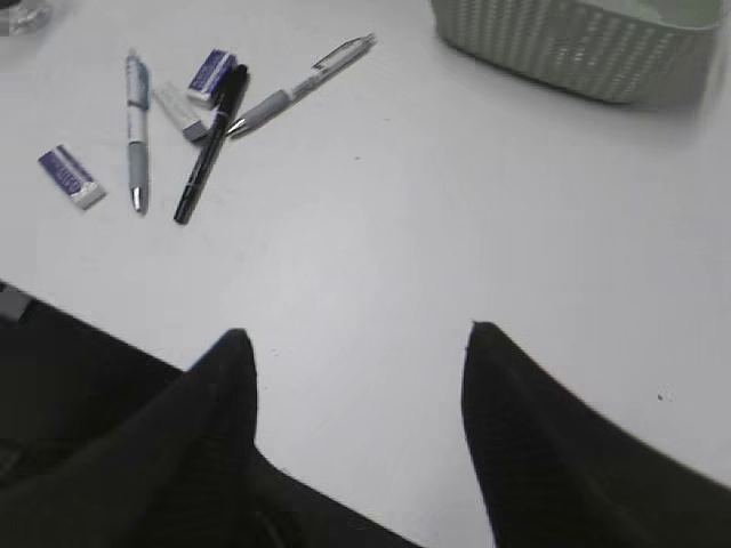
**Question:** How far left or right should I steer the arm to line up with the pens at (208, 148)?
a: left by 10.2 cm
b: right by 10.2 cm
**Answer:** a

**Question:** Operator question: is the basket at (571, 46) on the right of the gripper?
a: No
b: Yes
**Answer:** b

**Question:** by how far is the basket at (571, 46) above or below the gripper axis in the wrist cam image
a: up by 4.3 cm
b: down by 4.3 cm
**Answer:** a

**Question:** What's the distance to the basket at (571, 46) from the camera position?
a: 37.7 cm
b: 56.1 cm
**Answer:** a

**Question:** how far do I still have to push forward to be even with the pens at (208, 148)
a: 29.1 cm
b: 7.7 cm
c: 4.0 cm
d: 15.0 cm
**Answer:** a

